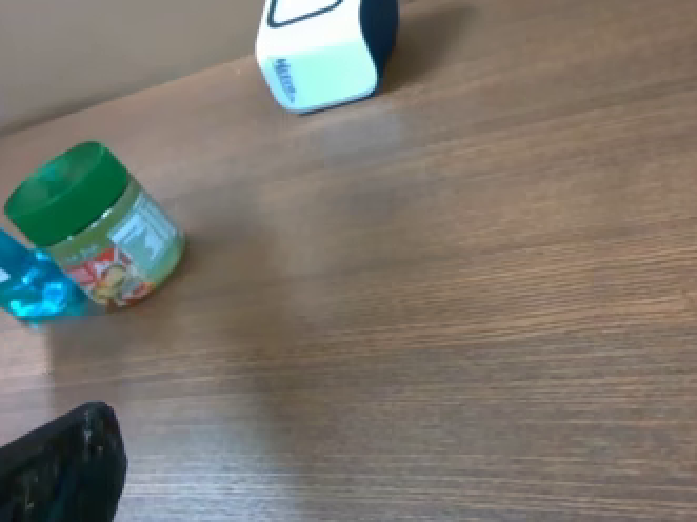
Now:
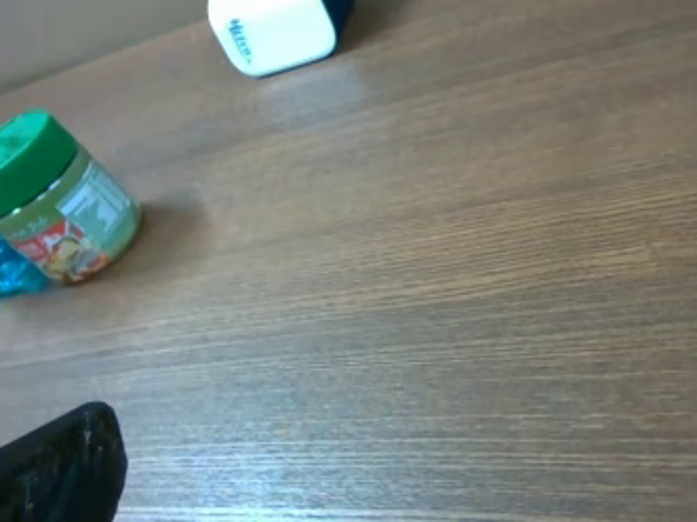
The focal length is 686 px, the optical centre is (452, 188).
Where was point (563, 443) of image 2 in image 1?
[599, 487]
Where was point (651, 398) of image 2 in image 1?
[687, 447]
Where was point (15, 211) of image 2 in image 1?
[68, 238]
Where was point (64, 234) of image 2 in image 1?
[113, 261]
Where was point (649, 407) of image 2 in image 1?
[685, 455]
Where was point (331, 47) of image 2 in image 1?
[373, 87]
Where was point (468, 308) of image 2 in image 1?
[505, 349]
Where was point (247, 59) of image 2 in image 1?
[291, 97]
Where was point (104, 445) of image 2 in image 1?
on the gripper
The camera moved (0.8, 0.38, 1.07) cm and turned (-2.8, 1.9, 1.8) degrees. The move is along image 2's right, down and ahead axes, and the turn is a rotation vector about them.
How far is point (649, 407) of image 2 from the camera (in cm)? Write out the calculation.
Same point in image 1: (685, 455)
Lens distortion: small
Corrected for the turn = (685, 455) rotated by (2.8, -1.9, -1.8) degrees = (664, 408)
Shift in x = 664 - 649 = 15 px
Pixels from centre = 664 - 452 = 212 px
Depth = (focal length * move right - pixels from centre * move ahead) / shift = (686 * 0.8 - 212 * 1.07) / 15 = (548.8 - 226.84) / 15 = 321.96 / 15 = 21.5 cm
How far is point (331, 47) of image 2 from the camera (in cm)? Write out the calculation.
Same point in image 1: (373, 87)
Lens distortion: small
Corrected for the turn = (373, 87) rotated by (2.8, -1.9, -1.8) degrees = (345, 55)
Shift in x = 345 - 331 = 14 px
Pixels from centre = 345 - 452 = -107 px
Depth = (focal length * move right - pixels from centre * move ahead) / shift = (686 * 0.8 - (-107) * 1.07) / 14 = (548.8 - (-114.49)) / 14 = 663.29 / 14 = 47.4 cm
